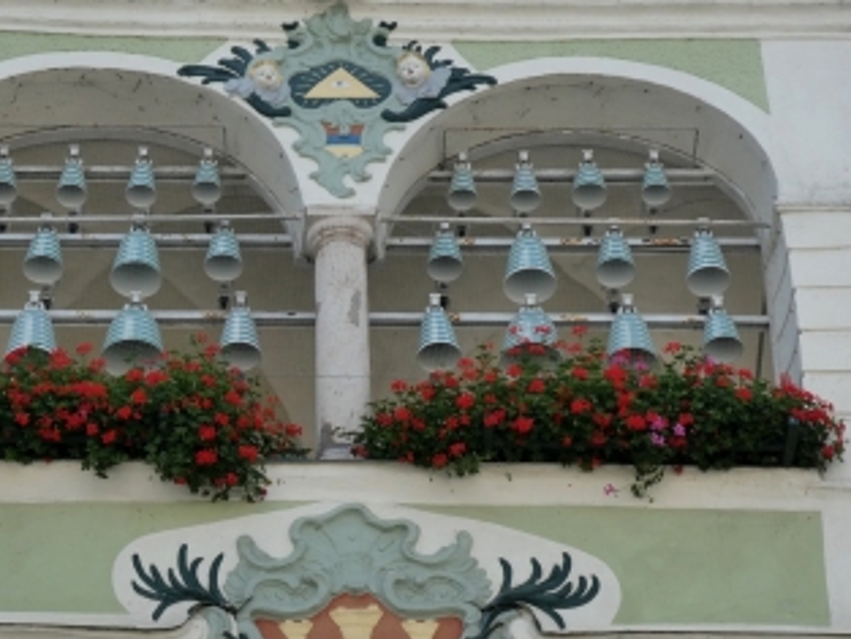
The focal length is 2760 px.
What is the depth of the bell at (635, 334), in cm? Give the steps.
Edge pixels: (631, 293), (631, 363)
Actual size ≈ 31.8 cm
Size in pixels = 363 - 293 = 70 px
Depth = focal length × actual size / size in pixels = 2760 × 31.8 / 70 = 1253.8 cm
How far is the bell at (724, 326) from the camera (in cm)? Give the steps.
Edge pixels: (712, 297), (733, 362)
Actual size ≈ 31.7 cm
Size in pixels = √((733 - 712)² + (362 - 297)²) = 68 px
Depth = focal length × actual size / size in pixels = 2760 × 31.7 / 68 = 1286.6 cm
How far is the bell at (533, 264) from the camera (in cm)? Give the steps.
Edge pixels: (523, 225), (523, 302)
Actual size ≈ 36.2 cm
Size in pixels = 302 - 225 = 77 px
Depth = focal length × actual size / size in pixels = 2760 × 36.2 / 77 = 1297.6 cm
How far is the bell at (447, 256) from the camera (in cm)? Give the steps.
Edge pixels: (445, 222), (445, 283)
Actual size ≈ 29.2 cm
Size in pixels = 283 - 222 = 61 px
Depth = focal length × actual size / size in pixels = 2760 × 29.2 / 61 = 1321.2 cm
